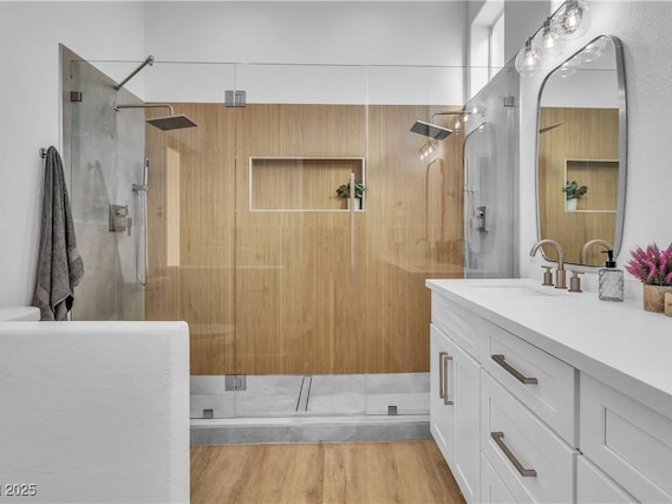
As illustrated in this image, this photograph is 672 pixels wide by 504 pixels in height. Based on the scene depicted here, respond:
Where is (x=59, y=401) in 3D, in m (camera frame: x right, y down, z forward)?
(-0.71, 0.39, 1.11)

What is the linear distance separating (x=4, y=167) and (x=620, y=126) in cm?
238

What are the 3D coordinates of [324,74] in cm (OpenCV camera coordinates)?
(-6, -99, 237)

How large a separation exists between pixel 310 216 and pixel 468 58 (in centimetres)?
182

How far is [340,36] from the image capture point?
312 cm

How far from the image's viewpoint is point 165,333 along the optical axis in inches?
44.5

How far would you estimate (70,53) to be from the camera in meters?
2.22

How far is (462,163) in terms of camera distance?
7.81 feet

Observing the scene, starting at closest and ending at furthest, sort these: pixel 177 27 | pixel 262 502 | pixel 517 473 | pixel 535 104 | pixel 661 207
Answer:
pixel 517 473
pixel 661 207
pixel 262 502
pixel 535 104
pixel 177 27

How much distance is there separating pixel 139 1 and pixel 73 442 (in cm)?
303

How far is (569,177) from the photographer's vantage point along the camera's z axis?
1.79 metres

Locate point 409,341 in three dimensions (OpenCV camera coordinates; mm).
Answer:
(426, 521, 2456)

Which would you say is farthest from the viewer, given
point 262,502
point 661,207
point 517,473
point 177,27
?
point 177,27

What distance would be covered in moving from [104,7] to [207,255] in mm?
1605

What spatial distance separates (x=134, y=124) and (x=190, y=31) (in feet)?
3.70

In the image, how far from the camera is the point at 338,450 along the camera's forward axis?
2.23 m

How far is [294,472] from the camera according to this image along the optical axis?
201cm

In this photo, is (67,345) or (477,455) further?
(477,455)

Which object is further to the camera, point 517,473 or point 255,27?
point 255,27

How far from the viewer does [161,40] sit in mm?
3104

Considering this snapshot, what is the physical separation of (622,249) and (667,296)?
15.8 inches

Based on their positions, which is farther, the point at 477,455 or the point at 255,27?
the point at 255,27

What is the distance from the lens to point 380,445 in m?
2.28
